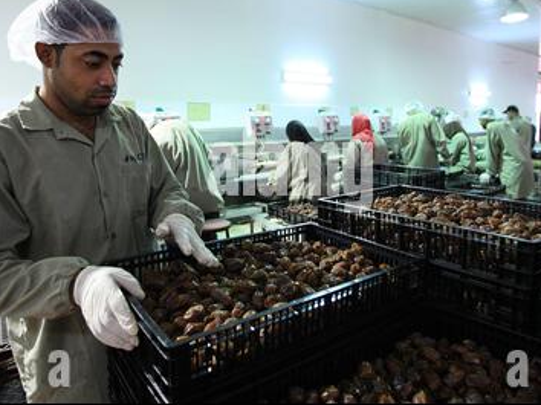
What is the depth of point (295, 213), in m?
2.457
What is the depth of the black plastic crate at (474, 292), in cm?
130.8
